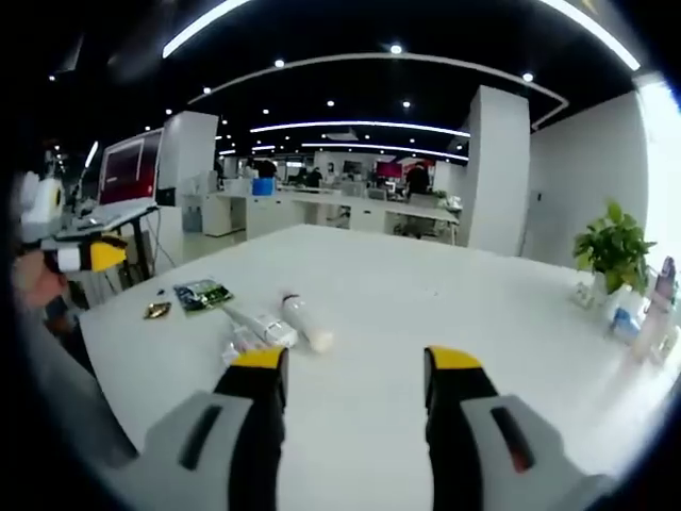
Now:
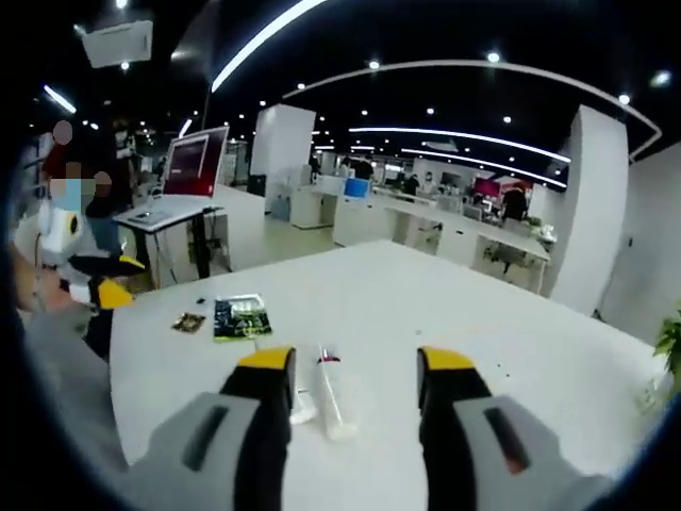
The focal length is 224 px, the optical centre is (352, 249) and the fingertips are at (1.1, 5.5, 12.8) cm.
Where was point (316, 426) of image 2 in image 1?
[299, 349]
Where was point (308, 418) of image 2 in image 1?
[290, 345]
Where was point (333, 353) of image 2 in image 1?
[293, 293]
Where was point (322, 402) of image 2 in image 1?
[298, 326]
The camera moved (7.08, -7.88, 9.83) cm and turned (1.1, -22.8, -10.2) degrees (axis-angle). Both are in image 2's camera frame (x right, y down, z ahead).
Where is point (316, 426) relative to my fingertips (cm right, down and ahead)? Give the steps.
Same point in image 1: (299, 349)
Lens distortion: too large to triangulate
Depth ≈ 22.4 cm
Right of the camera ≈ -4.7 cm
Down from the camera ≈ 23.3 cm
Offset = (right, down, depth) − fingertips = (-4.7, 23.3, 22.4) − (1.1, 5.5, 12.8) = (-5.8, 17.8, 9.6) cm
Is that point where the fingertips would close? no
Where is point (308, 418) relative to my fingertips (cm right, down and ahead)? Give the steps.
Same point in image 1: (290, 345)
Lens distortion: too large to triangulate
Depth ≈ 22.3 cm
Right of the camera ≈ -5.7 cm
Down from the camera ≈ 21.8 cm
Offset = (right, down, depth) − fingertips = (-5.7, 21.8, 22.3) − (1.1, 5.5, 12.8) = (-6.8, 16.3, 9.5) cm
Is that point where the fingertips would close? no
